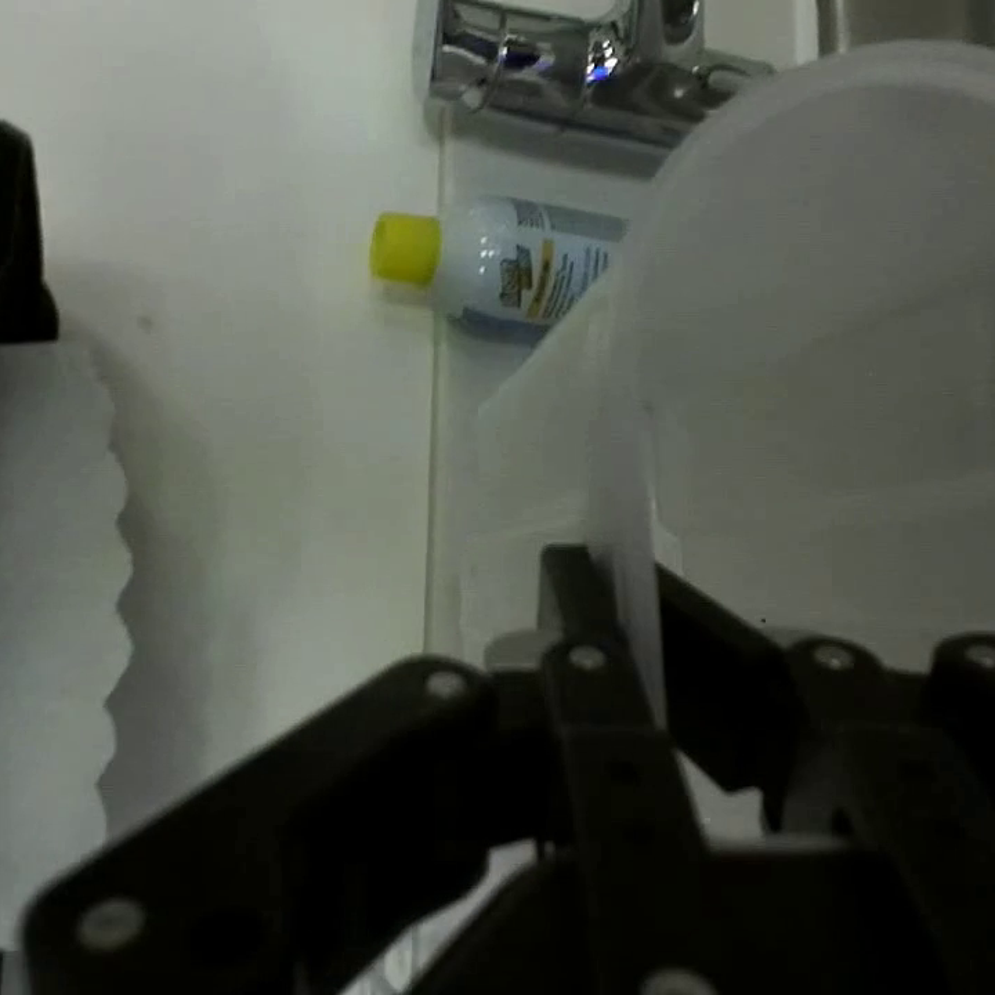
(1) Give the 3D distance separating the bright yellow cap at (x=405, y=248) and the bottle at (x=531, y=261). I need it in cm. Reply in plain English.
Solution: Roughly 6 centimeters in a straight line.
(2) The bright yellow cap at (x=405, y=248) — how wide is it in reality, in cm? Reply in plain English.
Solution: Roughly 3 centimeters.
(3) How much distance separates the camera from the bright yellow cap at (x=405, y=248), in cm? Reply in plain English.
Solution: The bright yellow cap at (x=405, y=248) sits about 48 centimeters away.
